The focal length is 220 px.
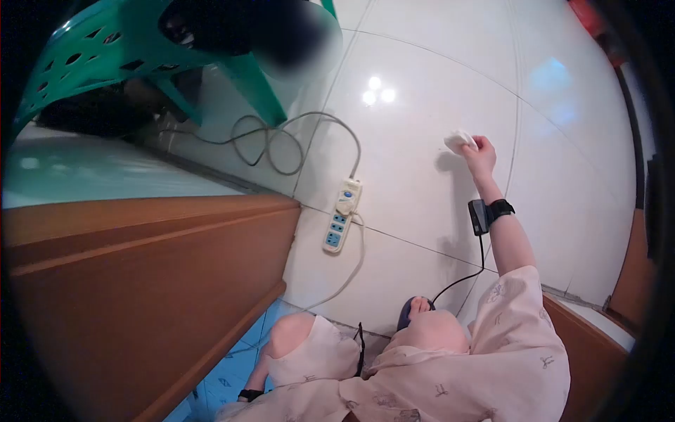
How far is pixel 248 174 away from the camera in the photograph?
598 mm

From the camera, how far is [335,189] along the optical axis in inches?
22.06

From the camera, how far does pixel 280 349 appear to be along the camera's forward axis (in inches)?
10.39

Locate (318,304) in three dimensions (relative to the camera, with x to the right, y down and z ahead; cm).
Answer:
(-4.0, 27.9, 59.0)

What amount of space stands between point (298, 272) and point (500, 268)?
50.8 cm

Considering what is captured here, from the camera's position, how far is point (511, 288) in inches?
8.83

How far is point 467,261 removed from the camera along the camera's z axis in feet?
1.709

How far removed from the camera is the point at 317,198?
0.574m

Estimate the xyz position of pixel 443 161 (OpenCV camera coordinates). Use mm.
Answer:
(295, -125, 505)

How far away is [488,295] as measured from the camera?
260mm

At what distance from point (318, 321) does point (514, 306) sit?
0.281 metres

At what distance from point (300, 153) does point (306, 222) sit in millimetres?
189

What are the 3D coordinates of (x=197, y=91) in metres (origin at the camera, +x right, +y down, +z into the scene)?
(-0.491, -0.432, 0.589)

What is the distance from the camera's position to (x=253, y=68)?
1.245 feet

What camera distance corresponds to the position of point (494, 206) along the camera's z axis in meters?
0.340
